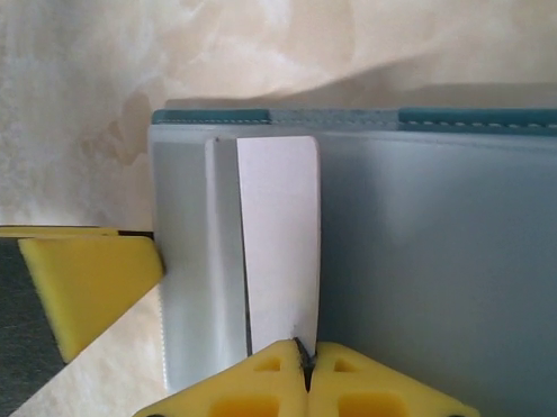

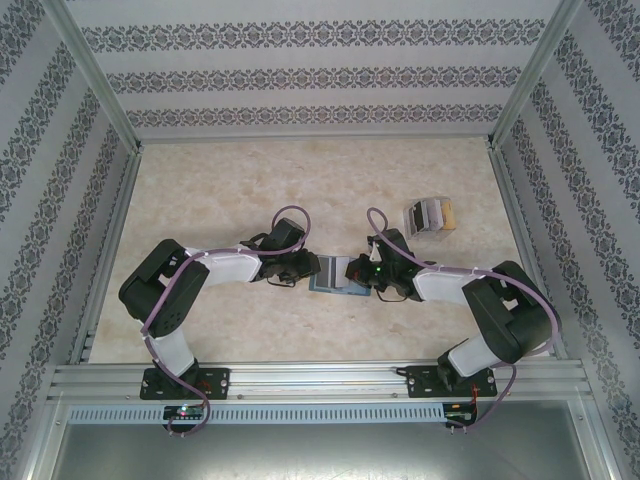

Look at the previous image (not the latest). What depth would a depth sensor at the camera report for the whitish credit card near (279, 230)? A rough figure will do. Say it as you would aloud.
eighty-eight millimetres

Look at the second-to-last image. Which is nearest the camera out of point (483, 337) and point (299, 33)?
point (483, 337)

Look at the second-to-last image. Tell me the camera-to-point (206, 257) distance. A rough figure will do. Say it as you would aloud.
one hundred twenty-nine millimetres

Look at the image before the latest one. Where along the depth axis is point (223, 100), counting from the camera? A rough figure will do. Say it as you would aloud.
one hundred thirty-six millimetres

